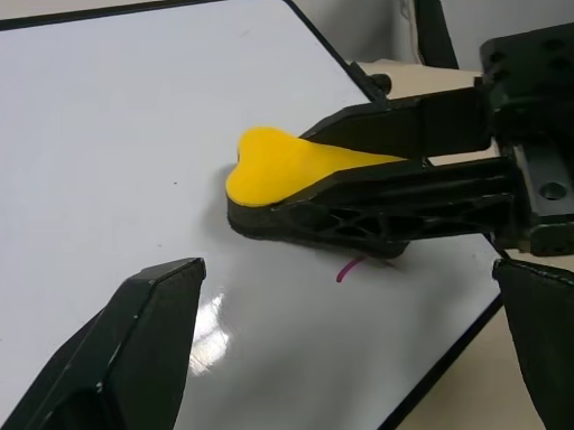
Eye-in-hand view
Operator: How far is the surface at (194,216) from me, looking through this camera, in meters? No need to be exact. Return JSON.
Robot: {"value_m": 0.16}
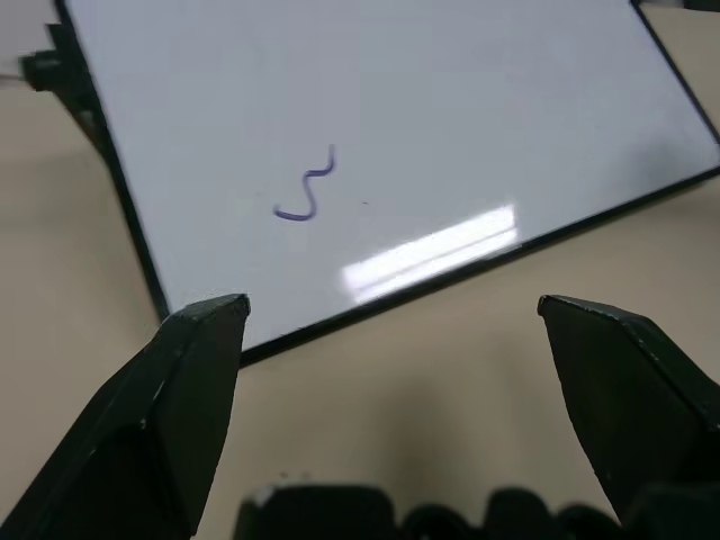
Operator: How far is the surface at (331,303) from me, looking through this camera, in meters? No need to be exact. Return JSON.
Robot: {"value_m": 0.18}
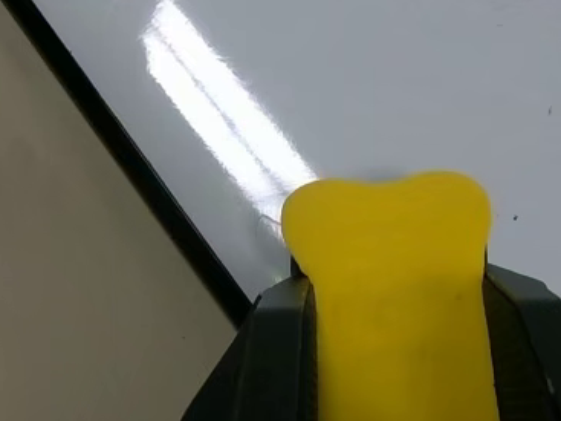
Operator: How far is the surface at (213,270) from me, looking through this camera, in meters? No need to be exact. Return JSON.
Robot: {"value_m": 0.11}
